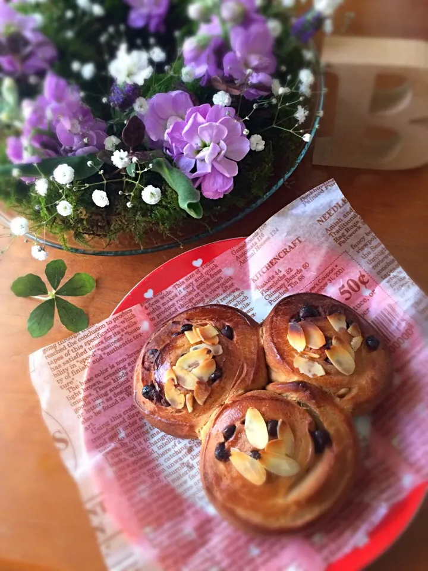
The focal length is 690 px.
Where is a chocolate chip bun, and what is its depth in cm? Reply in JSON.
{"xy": [279, 458], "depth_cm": 30.5}
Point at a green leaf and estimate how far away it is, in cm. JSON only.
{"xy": [180, 187], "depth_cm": 34.0}
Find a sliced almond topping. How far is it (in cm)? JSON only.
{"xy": [256, 429], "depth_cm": 31.2}
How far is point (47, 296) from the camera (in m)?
0.404
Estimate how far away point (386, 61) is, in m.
0.348
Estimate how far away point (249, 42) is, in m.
0.298
